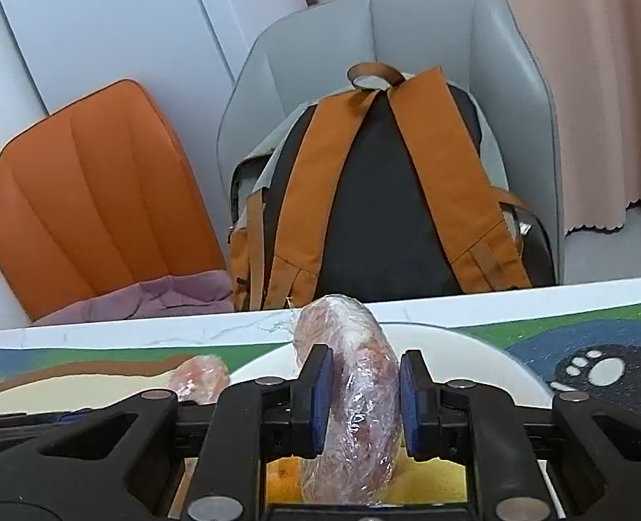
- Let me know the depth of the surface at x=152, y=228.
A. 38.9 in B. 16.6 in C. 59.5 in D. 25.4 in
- A.
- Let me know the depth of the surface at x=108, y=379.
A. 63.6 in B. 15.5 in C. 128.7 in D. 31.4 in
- B.
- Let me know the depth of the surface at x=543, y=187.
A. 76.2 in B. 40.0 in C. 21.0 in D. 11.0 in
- C.
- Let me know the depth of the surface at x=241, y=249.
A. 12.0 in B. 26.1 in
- B.
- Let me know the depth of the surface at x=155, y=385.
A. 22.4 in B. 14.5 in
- B.
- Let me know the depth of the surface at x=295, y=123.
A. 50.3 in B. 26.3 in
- B.
